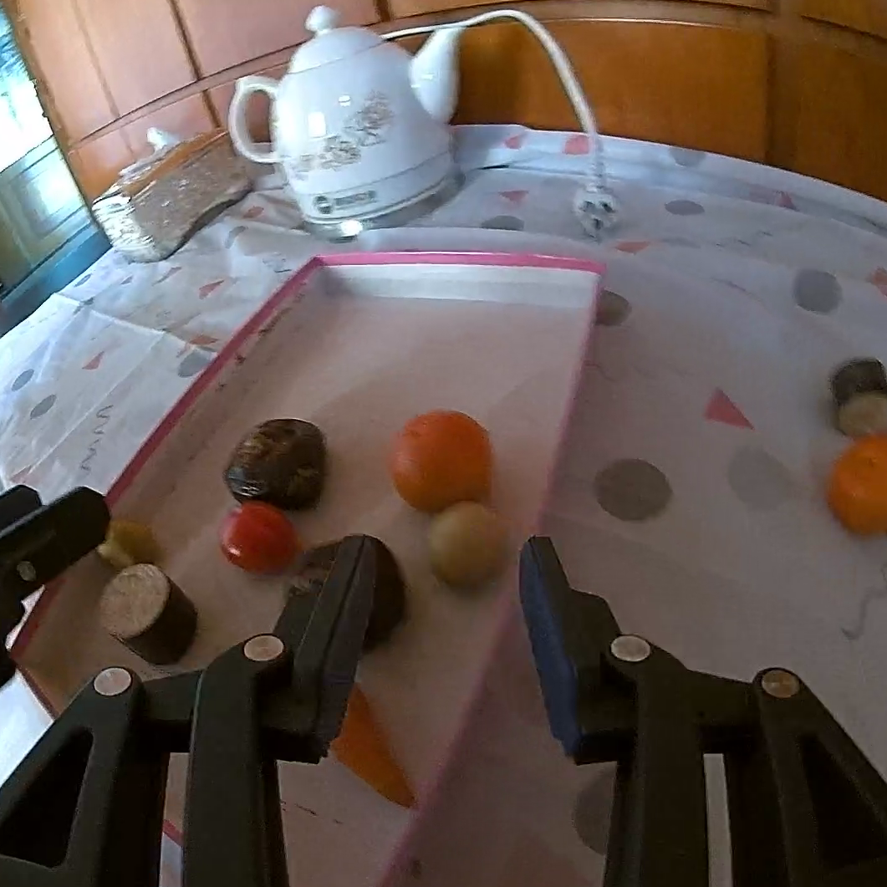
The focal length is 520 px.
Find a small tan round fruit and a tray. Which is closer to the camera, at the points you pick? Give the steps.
Small tan round fruit: at (467, 540), depth ≈ 16.4 cm
Tray: at (361, 344), depth ≈ 28.6 cm
Comparison: 16.4 < 28.6
Closer to the camera: small tan round fruit
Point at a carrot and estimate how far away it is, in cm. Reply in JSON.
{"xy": [361, 748], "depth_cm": 12.9}
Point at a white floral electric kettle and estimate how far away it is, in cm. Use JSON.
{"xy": [361, 114], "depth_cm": 33.5}
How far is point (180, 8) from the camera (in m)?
0.506
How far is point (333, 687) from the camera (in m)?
0.072
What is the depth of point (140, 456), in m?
0.218
